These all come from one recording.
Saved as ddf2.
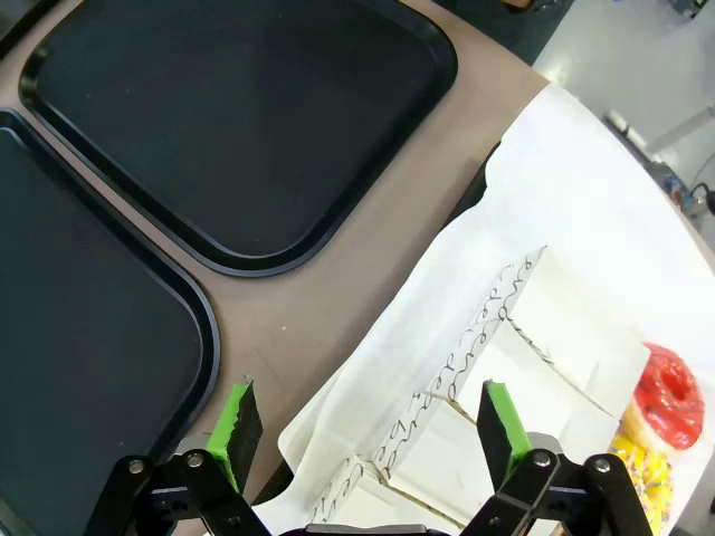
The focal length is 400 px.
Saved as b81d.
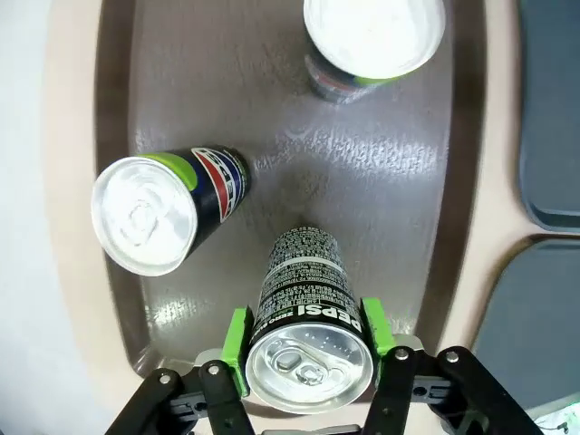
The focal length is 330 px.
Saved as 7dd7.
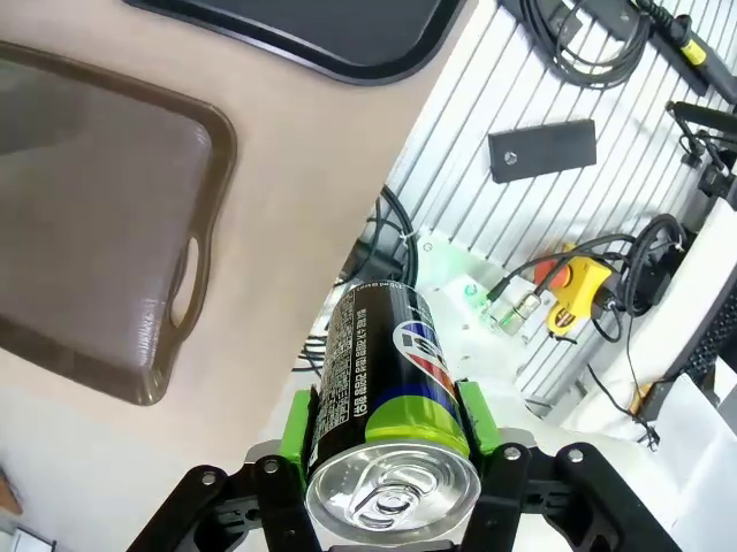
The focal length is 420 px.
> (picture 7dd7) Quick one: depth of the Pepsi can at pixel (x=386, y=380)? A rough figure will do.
122 mm.
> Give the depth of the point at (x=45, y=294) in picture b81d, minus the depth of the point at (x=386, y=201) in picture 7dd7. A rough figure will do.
-175 mm.
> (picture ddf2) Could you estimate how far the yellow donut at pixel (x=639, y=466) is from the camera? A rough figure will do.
215 mm.
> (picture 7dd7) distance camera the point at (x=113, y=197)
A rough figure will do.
279 mm.
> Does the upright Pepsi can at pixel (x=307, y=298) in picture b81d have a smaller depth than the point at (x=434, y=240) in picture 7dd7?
Yes.
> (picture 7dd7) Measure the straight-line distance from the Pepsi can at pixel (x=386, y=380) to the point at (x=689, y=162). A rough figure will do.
598 mm.
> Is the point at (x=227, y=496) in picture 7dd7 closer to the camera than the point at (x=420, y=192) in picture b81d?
Yes.
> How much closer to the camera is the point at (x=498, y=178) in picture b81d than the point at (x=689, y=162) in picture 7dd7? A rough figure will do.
224 mm.
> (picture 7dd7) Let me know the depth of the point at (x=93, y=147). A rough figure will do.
257 mm.
